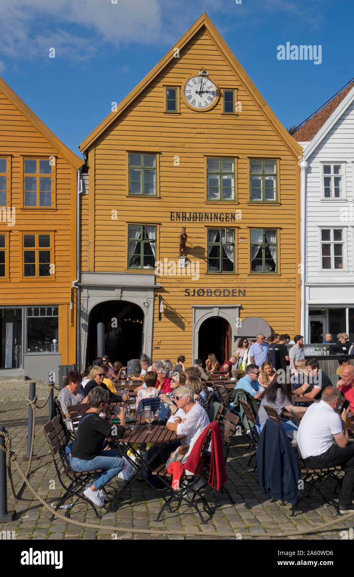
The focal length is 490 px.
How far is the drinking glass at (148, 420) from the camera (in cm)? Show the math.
Endpoints: (147, 405), (149, 432)
True size ≈ 40.7 cm
Apparent size = √((149 - 147)² + (432 - 405)²) = 27 px
Depth = focal length · true size / apparent size = 490 · 40.7 / 27 = 738.6 cm
